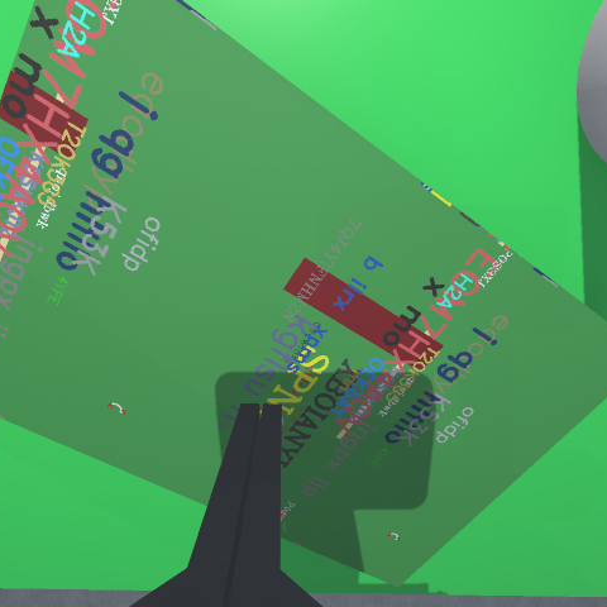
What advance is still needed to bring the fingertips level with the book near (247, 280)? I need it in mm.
about 29 millimeters
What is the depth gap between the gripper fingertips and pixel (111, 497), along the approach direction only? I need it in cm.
about 5.7 centimeters
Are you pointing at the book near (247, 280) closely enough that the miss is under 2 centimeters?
no
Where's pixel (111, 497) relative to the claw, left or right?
left
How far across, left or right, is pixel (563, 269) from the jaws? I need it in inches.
right 4.5 inches
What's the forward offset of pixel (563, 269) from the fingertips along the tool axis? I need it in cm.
about 5.9 centimeters
